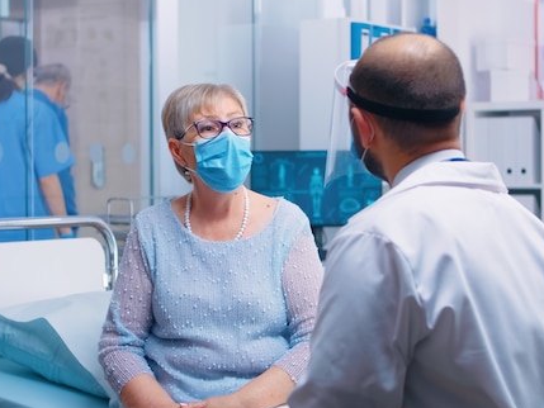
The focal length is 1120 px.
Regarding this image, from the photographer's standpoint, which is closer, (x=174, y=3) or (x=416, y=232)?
(x=416, y=232)

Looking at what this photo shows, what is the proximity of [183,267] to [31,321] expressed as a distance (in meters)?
0.56

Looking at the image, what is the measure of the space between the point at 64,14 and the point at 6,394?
2.13m

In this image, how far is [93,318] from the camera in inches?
120

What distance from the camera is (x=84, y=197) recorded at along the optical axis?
471 centimetres

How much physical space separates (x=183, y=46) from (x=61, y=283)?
1.85 m

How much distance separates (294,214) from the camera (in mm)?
2805

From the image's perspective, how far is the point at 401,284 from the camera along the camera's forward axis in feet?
5.03

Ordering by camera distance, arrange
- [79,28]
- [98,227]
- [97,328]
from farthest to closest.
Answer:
[79,28]
[98,227]
[97,328]

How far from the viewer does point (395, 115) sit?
5.40ft

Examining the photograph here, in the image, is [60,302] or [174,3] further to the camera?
[174,3]

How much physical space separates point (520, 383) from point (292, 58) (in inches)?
168

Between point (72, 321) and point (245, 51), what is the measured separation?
2862 mm

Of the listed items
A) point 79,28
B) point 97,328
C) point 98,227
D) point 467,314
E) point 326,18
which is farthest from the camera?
point 326,18

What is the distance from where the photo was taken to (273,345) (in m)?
2.66

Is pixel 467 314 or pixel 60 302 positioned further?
pixel 60 302

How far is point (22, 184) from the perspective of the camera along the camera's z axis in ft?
14.2

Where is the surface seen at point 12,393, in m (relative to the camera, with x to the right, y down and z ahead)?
(-0.67, 0.49, 2.87)

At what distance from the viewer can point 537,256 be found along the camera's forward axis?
65.3 inches

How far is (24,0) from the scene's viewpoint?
4.33 meters

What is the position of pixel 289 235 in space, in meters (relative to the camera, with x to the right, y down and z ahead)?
(0.04, 0.08, 2.75)

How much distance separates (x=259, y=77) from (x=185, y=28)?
640 mm

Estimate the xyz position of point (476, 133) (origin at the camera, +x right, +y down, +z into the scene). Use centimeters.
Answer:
(106, -36, 580)
